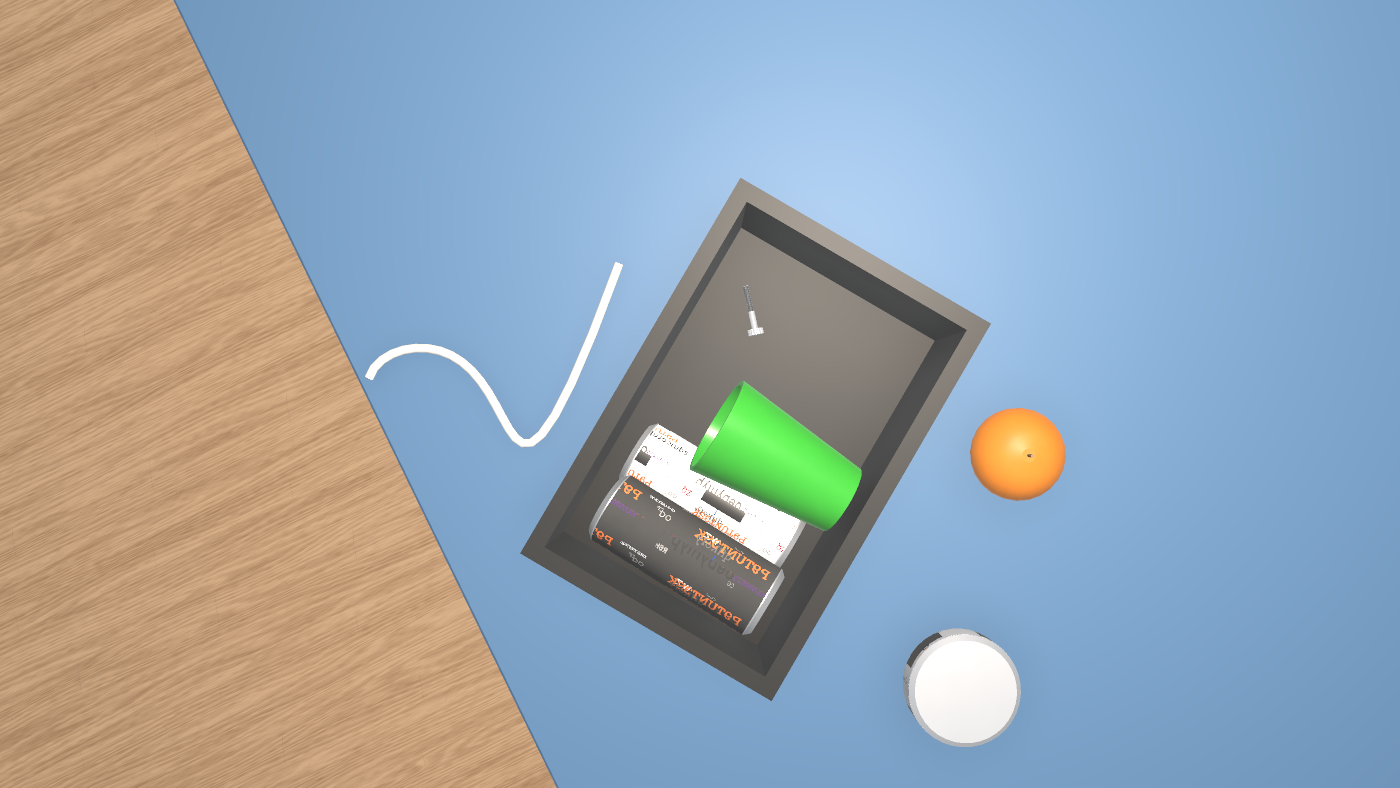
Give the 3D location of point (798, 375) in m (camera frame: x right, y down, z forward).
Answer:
(0.077, -0.014, 0.967)

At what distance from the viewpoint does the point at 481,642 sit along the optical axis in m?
1.745

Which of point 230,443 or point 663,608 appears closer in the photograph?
point 663,608

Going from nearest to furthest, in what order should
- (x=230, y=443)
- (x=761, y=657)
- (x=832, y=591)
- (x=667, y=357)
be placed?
(x=832, y=591), (x=761, y=657), (x=667, y=357), (x=230, y=443)

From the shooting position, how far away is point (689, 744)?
0.965 m

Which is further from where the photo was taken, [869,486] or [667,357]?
[667,357]

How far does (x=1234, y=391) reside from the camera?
3.182 feet

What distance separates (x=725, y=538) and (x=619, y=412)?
114mm

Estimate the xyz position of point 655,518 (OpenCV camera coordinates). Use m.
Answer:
(-0.031, 0.086, 0.848)

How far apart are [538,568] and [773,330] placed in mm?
262

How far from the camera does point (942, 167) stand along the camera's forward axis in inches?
38.32

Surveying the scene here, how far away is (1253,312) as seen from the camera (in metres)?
0.971

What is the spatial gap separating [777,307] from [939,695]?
32.1 cm

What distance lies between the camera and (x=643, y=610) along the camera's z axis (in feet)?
2.779

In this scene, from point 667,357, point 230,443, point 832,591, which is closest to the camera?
point 832,591

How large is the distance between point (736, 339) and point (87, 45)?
128.5 centimetres

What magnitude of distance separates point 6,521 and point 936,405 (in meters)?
1.466

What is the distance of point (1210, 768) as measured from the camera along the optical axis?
3.162 feet

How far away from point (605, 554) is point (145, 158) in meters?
1.164

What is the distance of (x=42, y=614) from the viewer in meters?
1.746

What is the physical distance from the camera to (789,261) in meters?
0.969

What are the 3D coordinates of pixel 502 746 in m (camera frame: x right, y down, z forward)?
(-0.279, 0.497, 1.742)

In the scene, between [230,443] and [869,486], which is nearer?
[869,486]
